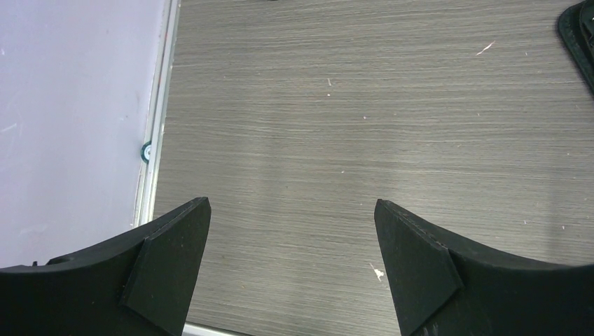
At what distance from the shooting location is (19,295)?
0.049 meters

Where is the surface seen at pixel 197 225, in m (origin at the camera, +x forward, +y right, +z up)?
(0.131, -0.043, -0.024)

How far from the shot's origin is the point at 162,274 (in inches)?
3.83

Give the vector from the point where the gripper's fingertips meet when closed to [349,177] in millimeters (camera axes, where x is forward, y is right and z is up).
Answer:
(226, 69, 8)

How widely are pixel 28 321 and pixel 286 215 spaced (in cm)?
34.0

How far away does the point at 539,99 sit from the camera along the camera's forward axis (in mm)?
334

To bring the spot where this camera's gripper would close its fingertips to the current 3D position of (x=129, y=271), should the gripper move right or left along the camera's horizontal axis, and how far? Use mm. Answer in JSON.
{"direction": "left", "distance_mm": 41}

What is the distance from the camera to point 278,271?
384 mm

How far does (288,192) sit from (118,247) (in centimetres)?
31.1

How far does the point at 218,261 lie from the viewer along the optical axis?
405 mm

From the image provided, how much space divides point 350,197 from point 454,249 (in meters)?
0.291

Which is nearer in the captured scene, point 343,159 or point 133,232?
point 133,232

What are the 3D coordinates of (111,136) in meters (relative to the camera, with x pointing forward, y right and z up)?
(0.445, -0.275, 0.047)

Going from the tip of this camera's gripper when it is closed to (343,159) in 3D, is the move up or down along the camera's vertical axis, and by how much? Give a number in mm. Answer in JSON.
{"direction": "up", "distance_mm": 30}

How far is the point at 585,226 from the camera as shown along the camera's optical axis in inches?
12.24

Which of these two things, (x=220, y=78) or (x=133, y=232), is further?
(x=220, y=78)

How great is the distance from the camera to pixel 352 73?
15.32 inches

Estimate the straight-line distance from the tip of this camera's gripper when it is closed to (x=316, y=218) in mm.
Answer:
236

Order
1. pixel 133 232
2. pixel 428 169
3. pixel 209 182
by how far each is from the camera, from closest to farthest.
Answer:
1. pixel 133 232
2. pixel 428 169
3. pixel 209 182

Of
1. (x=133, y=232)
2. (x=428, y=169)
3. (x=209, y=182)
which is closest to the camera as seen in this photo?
(x=133, y=232)

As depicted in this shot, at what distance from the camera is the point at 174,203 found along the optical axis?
1.416 feet

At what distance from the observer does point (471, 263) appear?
70 mm

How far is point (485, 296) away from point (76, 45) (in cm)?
48.4

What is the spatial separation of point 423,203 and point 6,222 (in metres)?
0.464

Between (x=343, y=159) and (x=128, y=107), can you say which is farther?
(x=128, y=107)

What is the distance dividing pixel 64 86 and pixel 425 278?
1.475 feet

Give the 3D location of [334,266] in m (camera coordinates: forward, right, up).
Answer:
(0.368, 0.046, -0.119)
